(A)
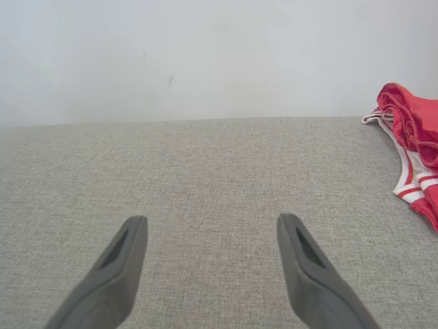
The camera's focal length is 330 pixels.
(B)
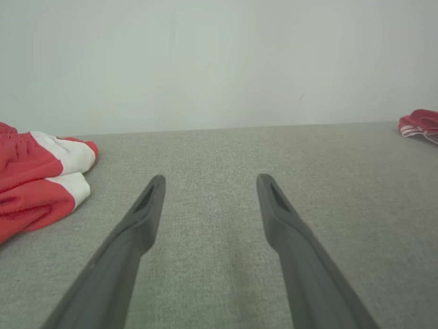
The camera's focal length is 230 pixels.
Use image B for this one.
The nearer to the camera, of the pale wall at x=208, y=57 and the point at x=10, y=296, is the point at x=10, y=296.
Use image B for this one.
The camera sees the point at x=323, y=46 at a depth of 458 millimeters.
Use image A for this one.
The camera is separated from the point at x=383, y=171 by 242 millimeters.
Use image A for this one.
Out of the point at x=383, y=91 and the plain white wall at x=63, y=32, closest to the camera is the point at x=383, y=91.
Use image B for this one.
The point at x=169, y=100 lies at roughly 468 millimeters from the camera.
